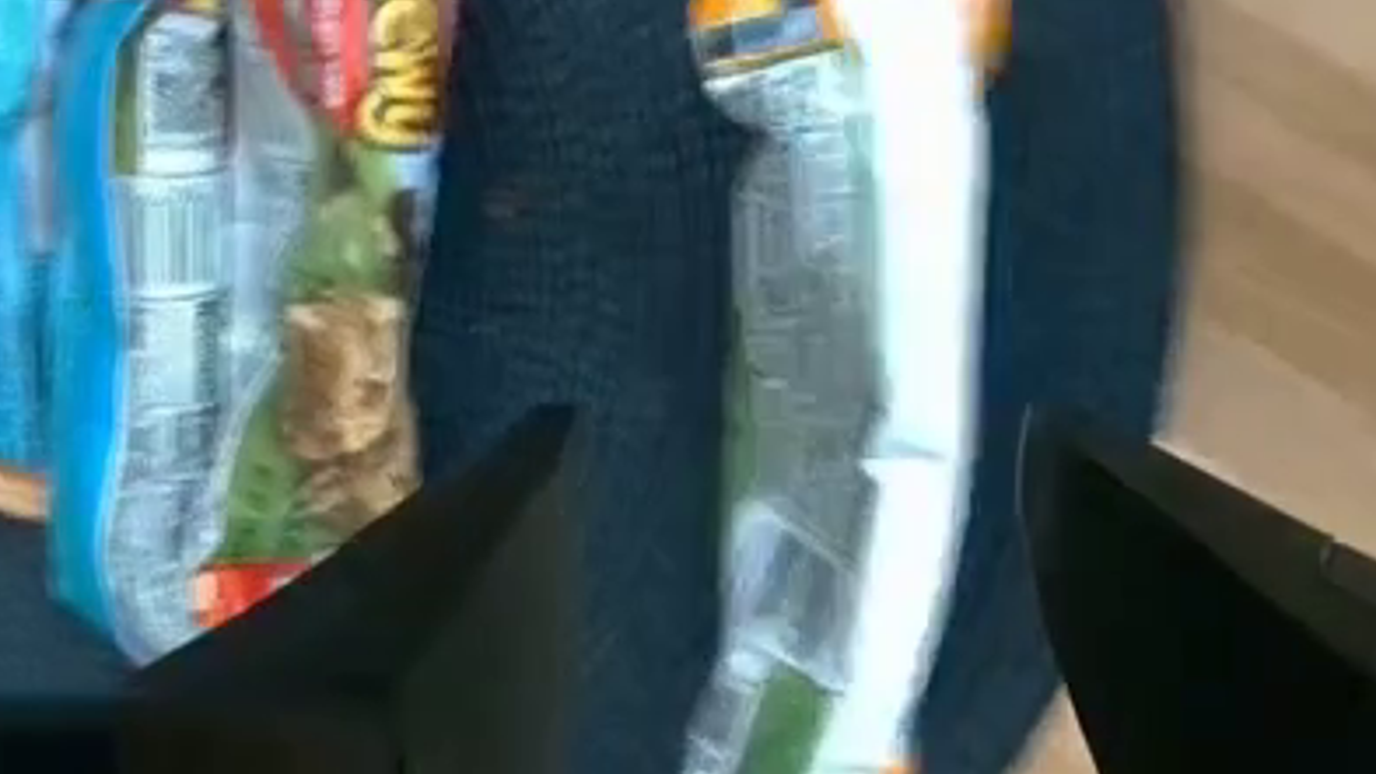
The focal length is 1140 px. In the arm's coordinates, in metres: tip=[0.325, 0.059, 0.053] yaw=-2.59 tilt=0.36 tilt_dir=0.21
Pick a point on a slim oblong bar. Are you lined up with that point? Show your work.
Slim oblong bar: pixel (835, 390)
Going straight down, the gripper lands at: (887, 321)
Gap right in the image ≈ -0.007 m
Gap up in the image ≈ -0.011 m
Image right, in the arm's axes = (cos(yaw), sin(yaw)) = (cos(-2.59), sin(-2.59)) = (-0.852, -0.524)
Image up, in the arm's axes = (-sin(yaw), cos(yaw)) = (0.524, -0.852)
Move = gap right · image right + gap up · image up = -0.007 · (-0.852, -0.524) + (-0.011) · (0.524, -0.852) = (0.000, 0.013) m
New position = tip + move = (0.325, 0.059) + (0.000, 0.013) = (0.325, 0.072) m
Length of the move = √(0.000² + 0.013²) = 0.013 m
Lined up (within 0.02 m)? 0.013 < 0.02, so yes
